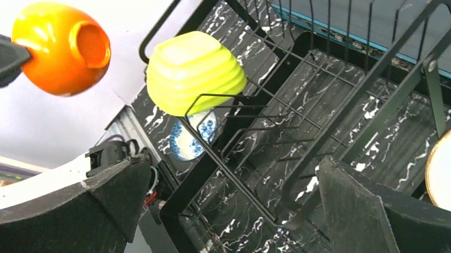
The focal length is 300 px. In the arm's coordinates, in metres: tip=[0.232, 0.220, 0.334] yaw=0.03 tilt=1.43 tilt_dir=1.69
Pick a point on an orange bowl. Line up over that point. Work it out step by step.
Orange bowl: at (62, 36)
Spot straight below the gripper: (280, 188)
Error right in the image ≈ -0.213 m
Error up in the image ≈ 0.192 m
Image right, in the arm's axes = (cos(yaw), sin(yaw)) = (cos(0.03), sin(0.03)) = (1.000, 0.030)
Image up, in the arm's axes = (-sin(yaw), cos(yaw)) = (-0.030, 1.000)
Move = error right × image right + error up × image up = -0.213 × (1.000, 0.030) + 0.192 × (-0.030, 1.000) = (-0.219, 0.186) m
New position = tip + move = (0.232, 0.220) + (-0.219, 0.186) = (0.013, 0.406) m
Distance to move = √((-0.219)² + 0.186²) = 0.287 m
Lined up to begin with (within 0.02 m)? 0.287 ≥ 0.02, so no
